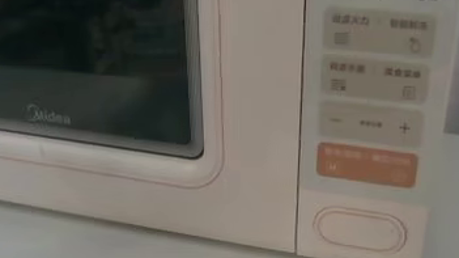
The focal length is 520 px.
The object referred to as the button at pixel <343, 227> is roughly 0.058 metres long.
